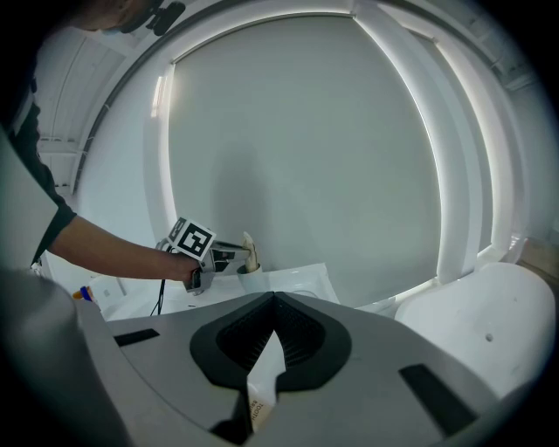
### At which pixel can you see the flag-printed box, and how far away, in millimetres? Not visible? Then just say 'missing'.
missing

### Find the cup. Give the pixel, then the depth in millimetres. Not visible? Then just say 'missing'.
[251, 271], 366 mm

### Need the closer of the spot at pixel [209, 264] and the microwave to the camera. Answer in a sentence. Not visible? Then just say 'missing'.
missing

